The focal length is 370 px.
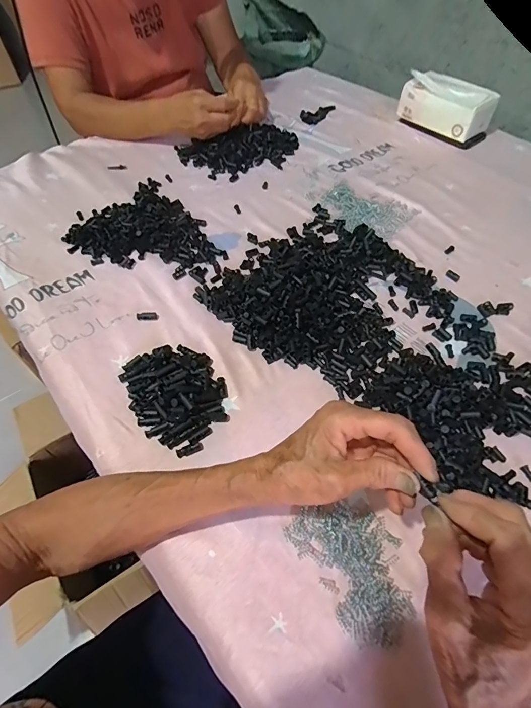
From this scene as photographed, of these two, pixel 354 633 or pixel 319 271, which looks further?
pixel 319 271

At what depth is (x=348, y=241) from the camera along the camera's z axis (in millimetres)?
561

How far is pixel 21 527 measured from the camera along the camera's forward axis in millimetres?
308

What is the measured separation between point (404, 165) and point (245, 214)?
34.1 cm

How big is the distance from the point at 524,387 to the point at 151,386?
41.6cm

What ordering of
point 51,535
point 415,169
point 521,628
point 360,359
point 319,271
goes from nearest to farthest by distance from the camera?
1. point 521,628
2. point 51,535
3. point 360,359
4. point 319,271
5. point 415,169

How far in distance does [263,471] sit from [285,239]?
38.7 cm

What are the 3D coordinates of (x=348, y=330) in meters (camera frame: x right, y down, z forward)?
(0.103, -0.030, 0.463)

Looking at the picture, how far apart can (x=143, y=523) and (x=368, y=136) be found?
807 mm

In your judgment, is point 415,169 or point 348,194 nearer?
point 348,194

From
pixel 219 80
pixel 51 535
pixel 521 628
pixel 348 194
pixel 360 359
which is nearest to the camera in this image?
pixel 521 628

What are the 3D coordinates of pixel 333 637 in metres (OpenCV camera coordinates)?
(0.054, 0.226, 0.298)

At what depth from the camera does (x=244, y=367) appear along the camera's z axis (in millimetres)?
442

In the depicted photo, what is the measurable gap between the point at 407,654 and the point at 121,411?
336 mm

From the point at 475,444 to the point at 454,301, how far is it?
20.3cm

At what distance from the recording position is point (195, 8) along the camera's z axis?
39.41 inches

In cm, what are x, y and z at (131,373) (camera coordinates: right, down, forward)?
(-15.3, 2.2, 42.6)

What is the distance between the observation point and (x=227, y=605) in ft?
1.011

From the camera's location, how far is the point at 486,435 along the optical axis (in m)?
0.392

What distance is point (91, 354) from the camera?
446mm

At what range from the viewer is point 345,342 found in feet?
1.488

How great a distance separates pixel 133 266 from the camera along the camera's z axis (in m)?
0.538

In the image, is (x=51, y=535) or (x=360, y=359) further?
(x=360, y=359)
